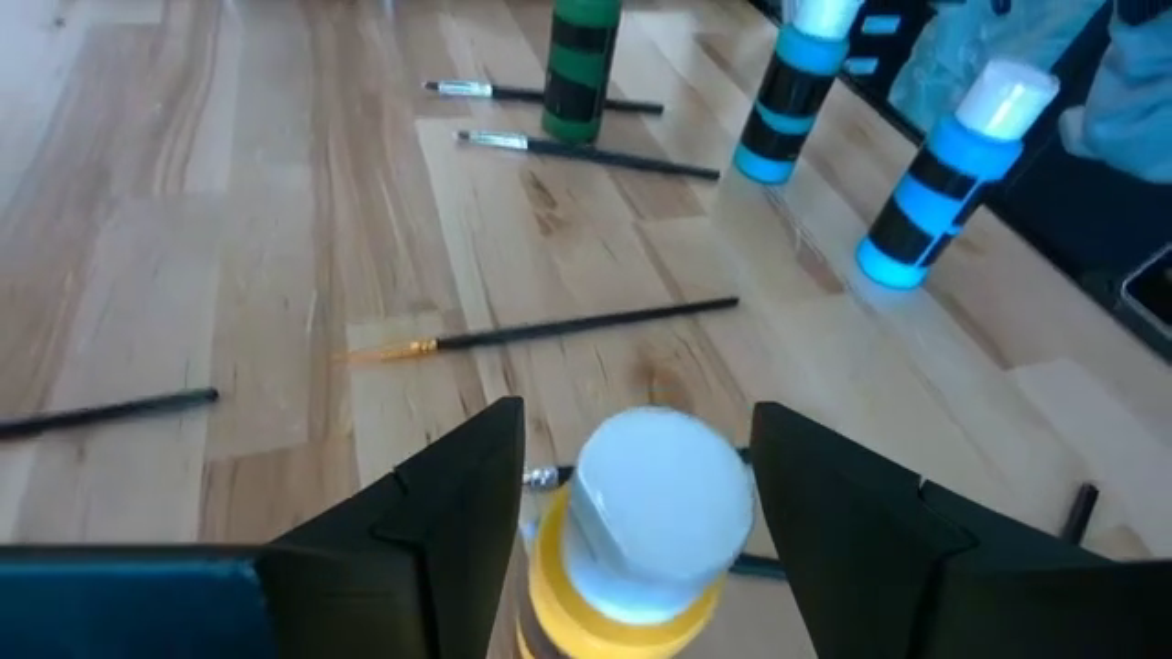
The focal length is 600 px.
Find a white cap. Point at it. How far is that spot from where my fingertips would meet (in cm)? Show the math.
Where the fingertips would meet: at (644, 437), depth ≈ 11.0 cm
White cap: at (1011, 94), depth ≈ 22.0 cm
Ahead = object depth - fingertip depth = 22.0 - 11.0 = 11.0 cm
Right of the fingertips ≈ 14.8 cm
Down from the fingertips ≈ -10.9 cm
Distance = √(ahead² + right² + down²) = √(11.0² + 14.8² + (-10.9)²) = 21.4 cm
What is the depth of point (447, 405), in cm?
20.4
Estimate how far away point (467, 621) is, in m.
0.073
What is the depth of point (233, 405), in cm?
19.2
